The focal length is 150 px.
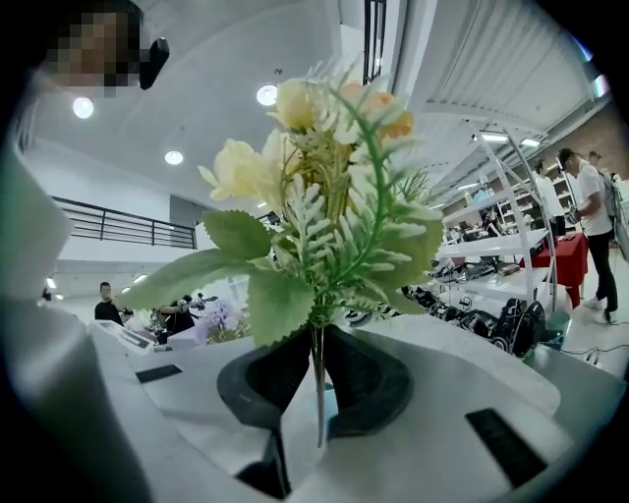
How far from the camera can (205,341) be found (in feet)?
0.750

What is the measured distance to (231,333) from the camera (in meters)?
0.265

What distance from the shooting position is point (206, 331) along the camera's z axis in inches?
9.16

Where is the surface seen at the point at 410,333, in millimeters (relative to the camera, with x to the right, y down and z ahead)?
(327, 286, 443)

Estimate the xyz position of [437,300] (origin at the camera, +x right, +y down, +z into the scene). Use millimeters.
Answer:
(1757, 689, 1792)

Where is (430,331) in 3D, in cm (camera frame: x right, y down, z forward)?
(38.1, 26.5, 39.8)

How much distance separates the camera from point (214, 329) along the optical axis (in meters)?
0.241

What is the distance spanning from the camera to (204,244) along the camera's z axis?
4.044 m

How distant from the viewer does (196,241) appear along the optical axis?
13.953 feet

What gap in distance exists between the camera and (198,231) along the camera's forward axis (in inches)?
166.11

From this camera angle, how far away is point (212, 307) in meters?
0.250

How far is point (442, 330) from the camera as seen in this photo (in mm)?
370
